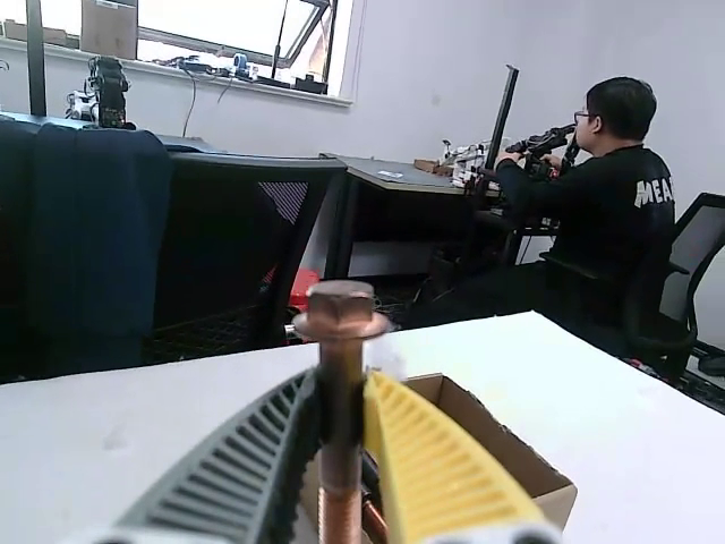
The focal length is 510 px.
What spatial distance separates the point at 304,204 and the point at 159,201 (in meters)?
0.226

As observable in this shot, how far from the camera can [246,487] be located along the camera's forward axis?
8.5 centimetres

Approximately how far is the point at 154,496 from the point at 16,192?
17.16 inches

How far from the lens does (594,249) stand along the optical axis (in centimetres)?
148.6

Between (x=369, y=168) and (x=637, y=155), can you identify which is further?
(x=369, y=168)

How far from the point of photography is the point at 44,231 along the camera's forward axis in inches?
16.60

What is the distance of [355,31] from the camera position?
2.127 m

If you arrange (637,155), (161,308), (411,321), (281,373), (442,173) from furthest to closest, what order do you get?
(442,173), (411,321), (637,155), (161,308), (281,373)

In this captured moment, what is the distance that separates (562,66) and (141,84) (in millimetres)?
1932

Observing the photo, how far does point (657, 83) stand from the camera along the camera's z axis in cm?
221.9

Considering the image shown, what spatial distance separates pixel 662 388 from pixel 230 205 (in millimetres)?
524

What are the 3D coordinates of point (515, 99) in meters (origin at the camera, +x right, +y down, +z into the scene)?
(0.796, -0.915, 2.690)

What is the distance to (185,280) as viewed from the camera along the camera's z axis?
23.48 inches

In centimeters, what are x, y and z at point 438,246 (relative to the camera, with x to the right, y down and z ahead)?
(37.7, -13.7, 256.9)

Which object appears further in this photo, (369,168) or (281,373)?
(369,168)

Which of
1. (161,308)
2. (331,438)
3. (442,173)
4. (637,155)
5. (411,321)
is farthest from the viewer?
(442,173)

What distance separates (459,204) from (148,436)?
226.9 cm

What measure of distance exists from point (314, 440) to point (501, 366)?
48.8 cm

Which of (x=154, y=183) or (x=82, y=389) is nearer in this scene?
(x=82, y=389)

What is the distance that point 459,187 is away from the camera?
2.077 metres

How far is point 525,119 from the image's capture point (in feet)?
8.764

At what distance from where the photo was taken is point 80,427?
36.3 centimetres

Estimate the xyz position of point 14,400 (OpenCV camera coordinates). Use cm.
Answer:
(-25.8, 9.3, 37.7)
